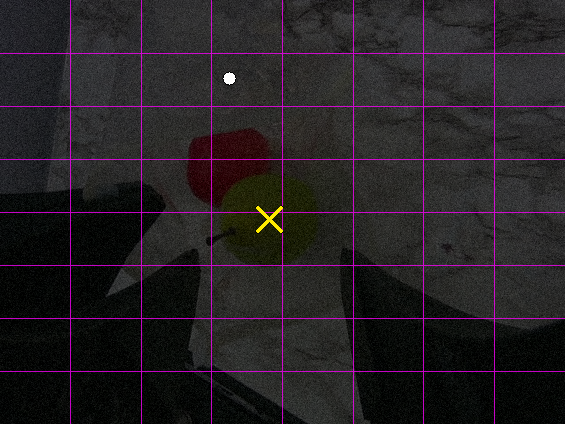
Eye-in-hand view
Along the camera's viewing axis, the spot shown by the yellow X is 9 inches out.
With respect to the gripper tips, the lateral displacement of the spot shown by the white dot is 2 inches left.
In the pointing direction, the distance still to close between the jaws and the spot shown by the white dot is 10 inches.
